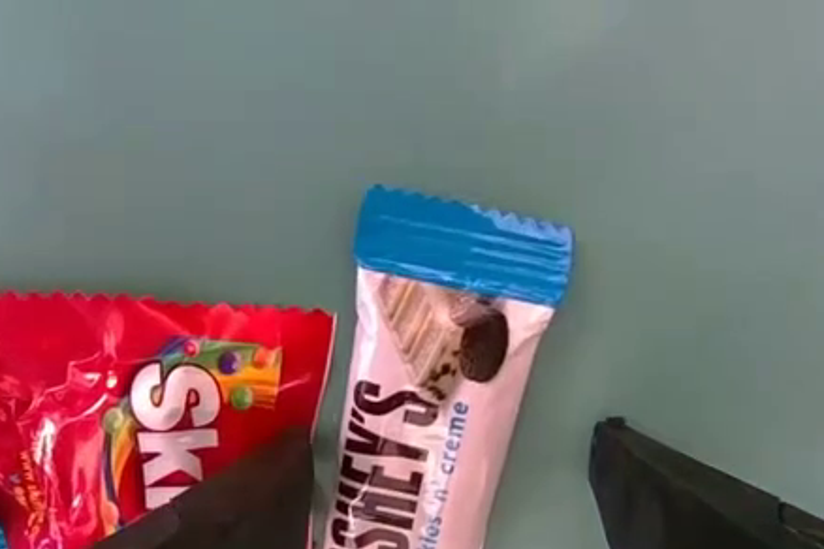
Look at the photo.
In the gripper frame, the vertical correction needed to align with the red packet seen at [128, 392] is 1.1cm up.
To be in line with the red packet seen at [128, 392], the fingertips should slide 5.8cm left.
